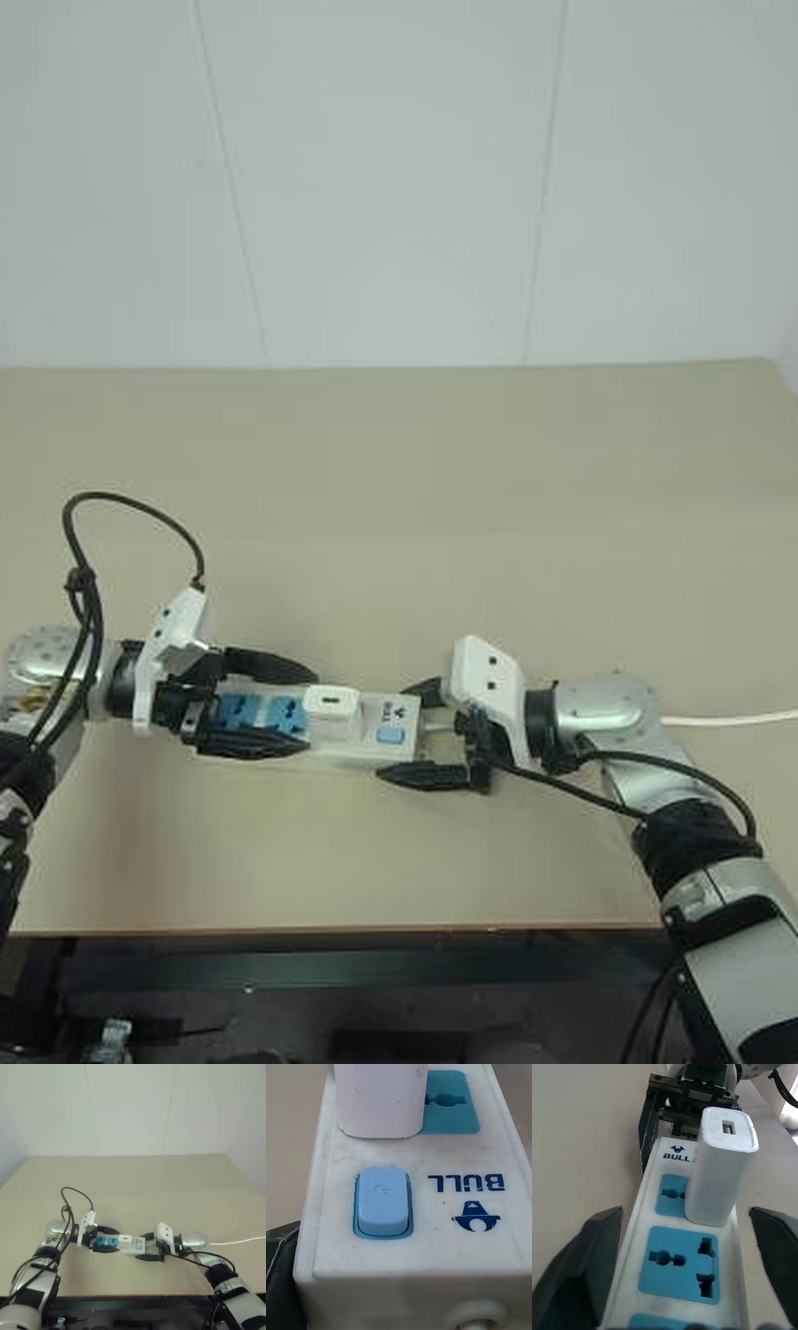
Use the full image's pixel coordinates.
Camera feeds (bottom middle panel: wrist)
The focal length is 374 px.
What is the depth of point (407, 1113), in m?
0.09
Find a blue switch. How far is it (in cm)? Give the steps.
Location: (382, 1201)
Endpoints: (355, 1202), (410, 1202)
Apparent size = 410 - 355 = 55 px
Real size ≈ 1.2 cm
Distance = focal length · real size / apparent size = 374 · 1.2 / 55 = 8.2 cm
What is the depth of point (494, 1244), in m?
0.07
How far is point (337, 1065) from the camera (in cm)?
8.6
